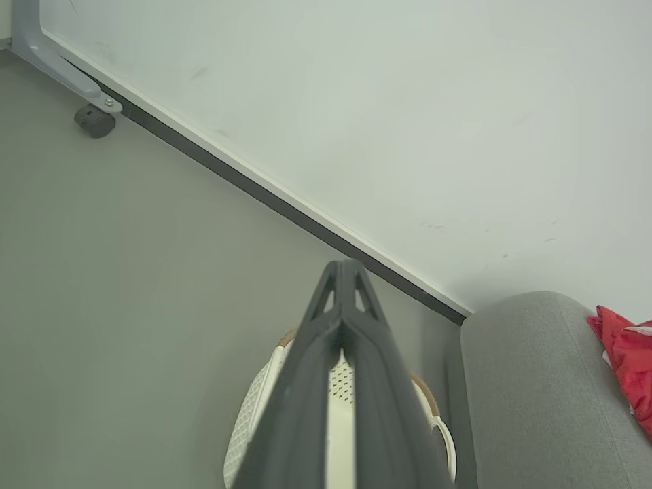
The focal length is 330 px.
Estimate how far from the lens the point at <293, 120> is. Report lengths in cm. Answer in JSON. -> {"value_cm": 65.0}
Find which of the point at <118, 426> and the point at <626, 276> lies farther from the camera. Answer in JSON. -> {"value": "point at <626, 276>"}
Tell me the distance between the camera and the point at <407, 87>. Report lengths in cm. Answer in JSON. -> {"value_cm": 58.0}
Identify the one closer to the camera: the point at <403, 320> or the point at <192, 194>. Answer in JSON. -> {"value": "point at <192, 194>"}
Depth of the point at <469, 347> from the viewer? Report lengths in cm. Answer in JSON. -> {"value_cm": 68.8}
Give the 3D distance separating the point at <407, 87> and the point at <626, 276>. Report lengths in cm. Answer in JSON. -> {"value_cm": 68.7}
